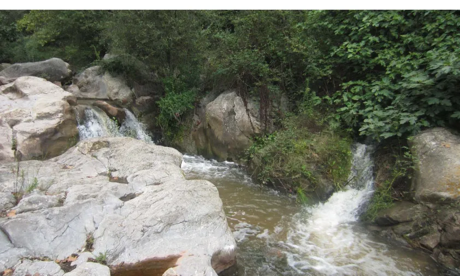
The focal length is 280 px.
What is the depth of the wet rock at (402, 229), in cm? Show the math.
Opposite edges: (392, 229), (412, 224)
Real size: about 36.9 cm
Size in the image = sqrt((412 - 392)^2 + (229 - 224)^2) = 21 px
Depth = focal length * real size / size in the image = 280 * 36.9 / 21 = 492.0 cm
